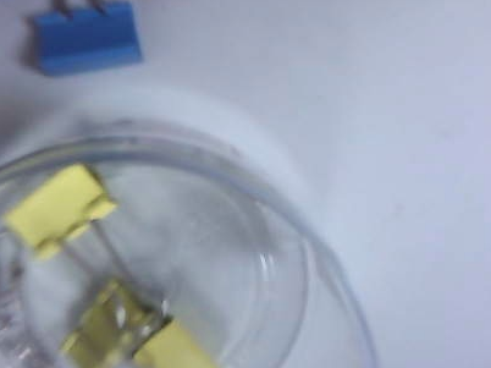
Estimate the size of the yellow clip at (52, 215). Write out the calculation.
Actual size: about 2.6 cm
Opposite edges: (20, 239), (100, 180)
Size in pixels = sqrt((100 - 20)^2 + (239 - 180)^2) = 99 px
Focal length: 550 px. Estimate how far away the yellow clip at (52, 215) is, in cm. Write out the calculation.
Distance = focal length * actual size / size in pixels = 550 * 2.6 / 99 = 14.4 cm
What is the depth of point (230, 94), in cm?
15.5
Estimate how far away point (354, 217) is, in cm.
16.5
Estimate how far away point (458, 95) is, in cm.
16.2
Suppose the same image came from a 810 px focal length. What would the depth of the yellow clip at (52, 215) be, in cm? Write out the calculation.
Distance = focal length * actual size / size in pixels = 810 * 2.6 / 99 = 21.3 cm
